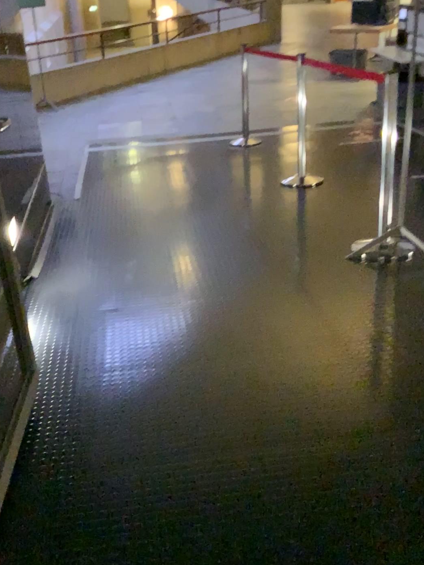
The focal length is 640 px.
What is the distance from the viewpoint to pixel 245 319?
3.06 m

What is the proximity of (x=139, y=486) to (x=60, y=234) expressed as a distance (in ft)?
8.18

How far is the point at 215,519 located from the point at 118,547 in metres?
0.29

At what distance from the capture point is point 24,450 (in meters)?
2.23

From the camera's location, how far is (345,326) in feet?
9.67

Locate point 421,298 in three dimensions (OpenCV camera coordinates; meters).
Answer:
(1.01, 0.08, 3.14)

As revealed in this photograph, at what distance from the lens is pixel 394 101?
3.50 m

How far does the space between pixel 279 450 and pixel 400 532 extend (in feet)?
1.57

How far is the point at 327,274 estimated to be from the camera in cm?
349

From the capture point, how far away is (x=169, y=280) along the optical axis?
351cm

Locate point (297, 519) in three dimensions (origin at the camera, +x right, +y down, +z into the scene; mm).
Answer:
(246, 686, 1887)

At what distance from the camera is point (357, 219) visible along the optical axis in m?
4.12

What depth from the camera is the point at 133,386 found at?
258 cm

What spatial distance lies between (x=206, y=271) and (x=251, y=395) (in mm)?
1227

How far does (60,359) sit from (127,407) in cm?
50

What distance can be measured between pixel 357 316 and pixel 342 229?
1114 mm

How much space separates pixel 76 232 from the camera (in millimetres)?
4212

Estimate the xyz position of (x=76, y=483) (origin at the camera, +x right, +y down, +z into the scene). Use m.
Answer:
(-0.44, 0.65, 2.06)
